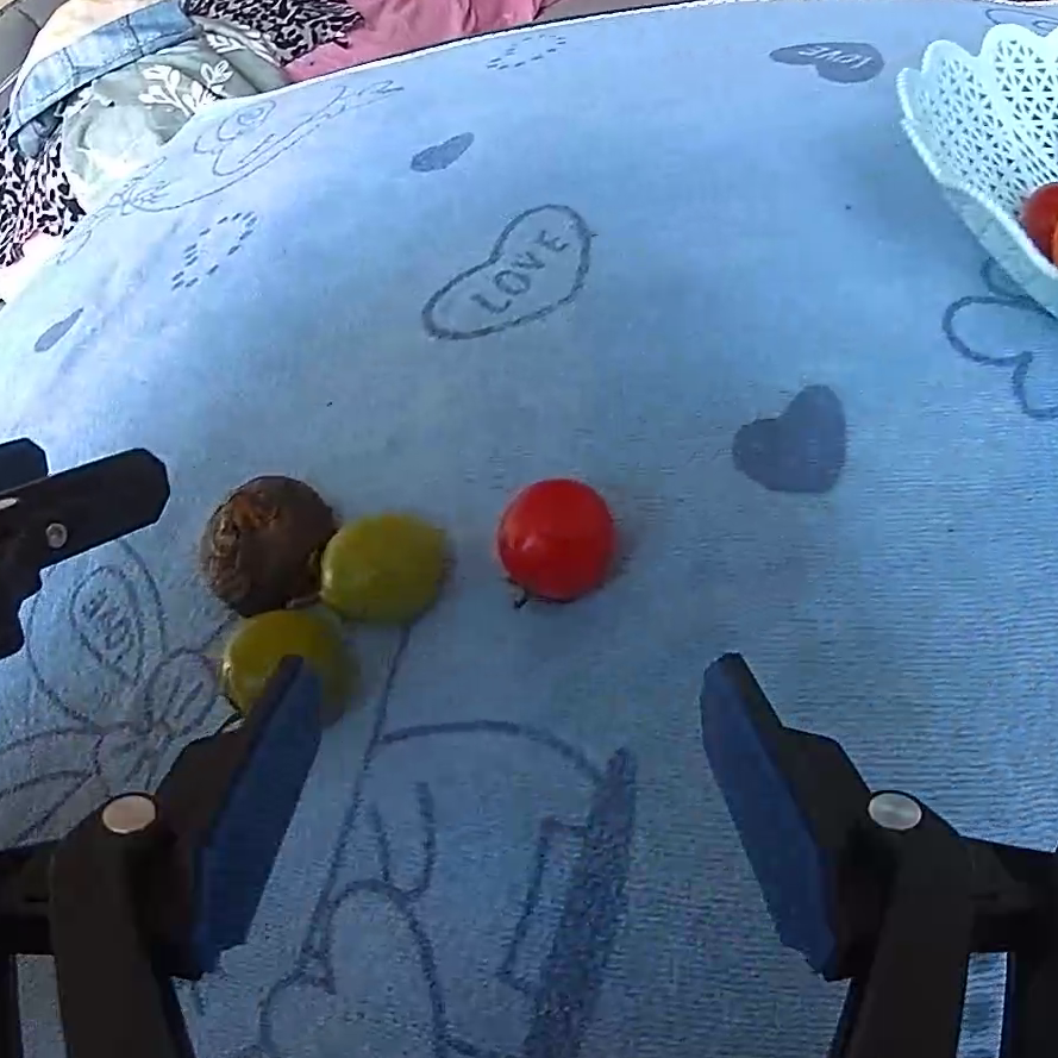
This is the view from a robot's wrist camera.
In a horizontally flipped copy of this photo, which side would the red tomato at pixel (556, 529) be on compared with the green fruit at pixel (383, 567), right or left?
left

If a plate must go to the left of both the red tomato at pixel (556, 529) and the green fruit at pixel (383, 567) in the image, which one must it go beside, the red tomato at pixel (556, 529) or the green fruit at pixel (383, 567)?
the green fruit

